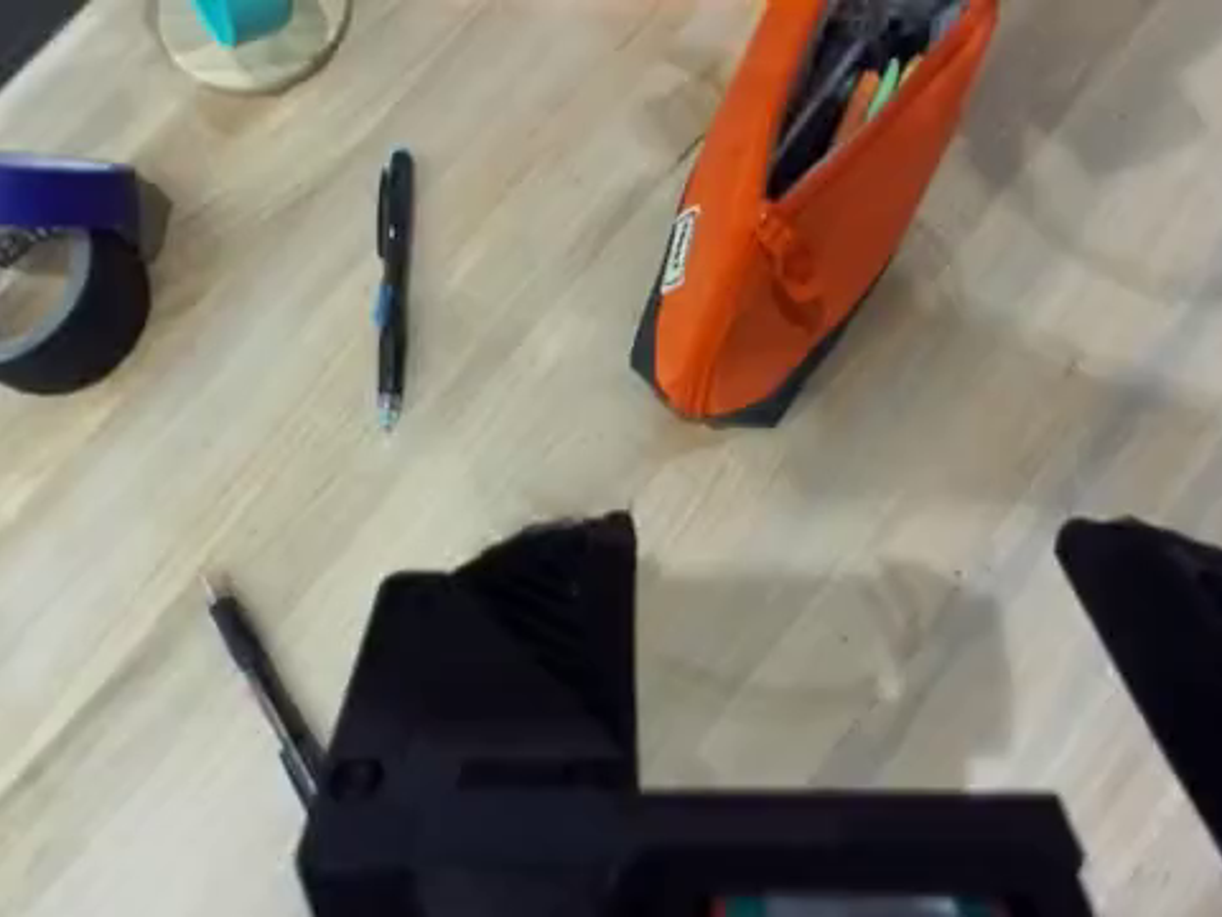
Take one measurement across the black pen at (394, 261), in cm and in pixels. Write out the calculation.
Real size ≈ 14.0 cm
Edges: (390, 429), (397, 151)
Apparent size = √((397 - 390)² + (429 - 151)²) = 278 px
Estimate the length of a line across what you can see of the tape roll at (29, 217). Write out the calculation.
Real size ≈ 10.7 cm
Edges: (19, 156), (19, 388)
Apparent size = 388 - 156 = 232 px
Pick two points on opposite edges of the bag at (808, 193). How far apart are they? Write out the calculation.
Real size ≈ 9.2 cm
Edges: (706, 145), (899, 237)
Apparent size = √((899 - 706)² + (237 - 145)²) = 214 px
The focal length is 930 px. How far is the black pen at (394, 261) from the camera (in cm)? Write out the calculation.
Distance = focal length × real size / apparent size = 930 × 14.0 / 278 = 46.8 cm
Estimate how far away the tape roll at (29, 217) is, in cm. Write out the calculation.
Distance = focal length × real size / apparent size = 930 × 10.7 / 232 = 42.9 cm
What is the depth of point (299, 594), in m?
0.429
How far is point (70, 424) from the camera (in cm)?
45.3
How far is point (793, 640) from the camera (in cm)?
41.3
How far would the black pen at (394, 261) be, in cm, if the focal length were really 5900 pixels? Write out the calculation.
Distance = focal length × real size / apparent size = 5900 × 14.0 / 278 = 297.1 cm
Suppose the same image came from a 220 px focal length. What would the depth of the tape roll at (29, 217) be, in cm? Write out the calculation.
Distance = focal length × real size / apparent size = 220 × 10.7 / 232 = 10.1 cm
